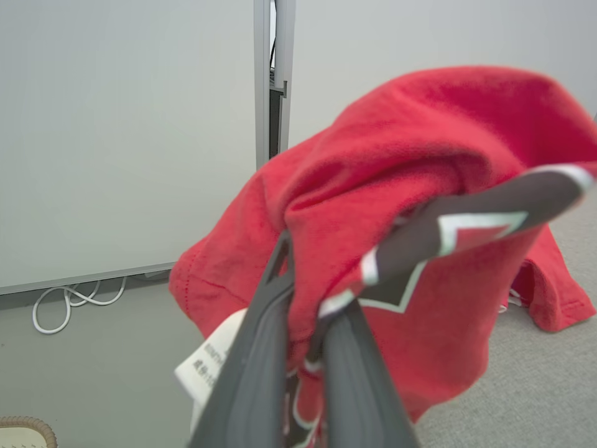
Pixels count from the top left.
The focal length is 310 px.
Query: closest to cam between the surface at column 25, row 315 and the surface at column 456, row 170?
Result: surface at column 456, row 170
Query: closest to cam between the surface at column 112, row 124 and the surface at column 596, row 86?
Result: surface at column 112, row 124
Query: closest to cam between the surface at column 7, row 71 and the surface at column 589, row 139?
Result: surface at column 589, row 139
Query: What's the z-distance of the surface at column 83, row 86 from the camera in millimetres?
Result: 528
